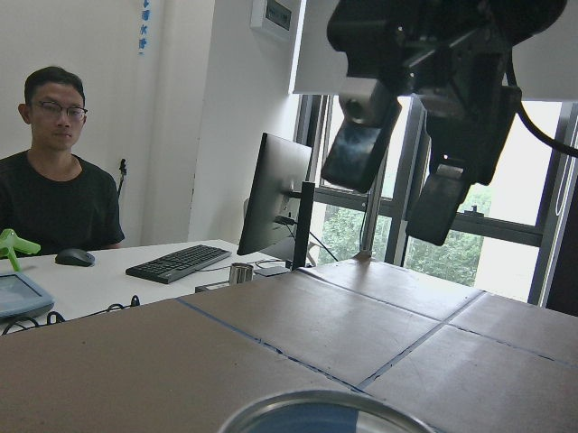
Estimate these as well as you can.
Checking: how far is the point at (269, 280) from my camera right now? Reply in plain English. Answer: Around 101.2 cm.
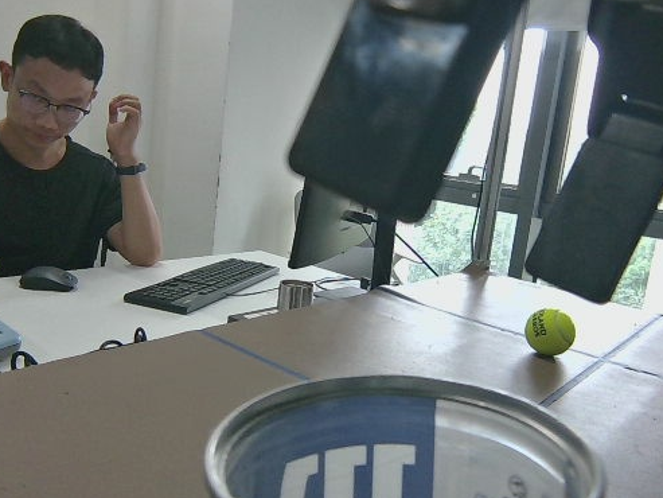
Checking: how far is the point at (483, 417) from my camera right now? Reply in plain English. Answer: Around 20.9 cm.
